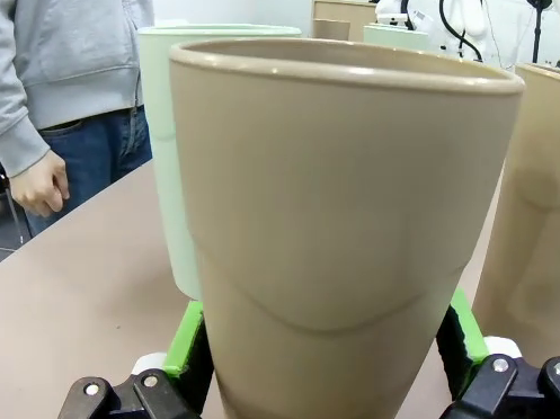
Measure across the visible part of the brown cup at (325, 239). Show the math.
Real size ≈ 5.8 cm
Edge pixels: (193, 239), (477, 239)
Size in pixels = 477 - 193 = 284 px
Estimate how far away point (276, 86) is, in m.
0.055
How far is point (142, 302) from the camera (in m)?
0.237
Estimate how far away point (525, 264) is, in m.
0.163
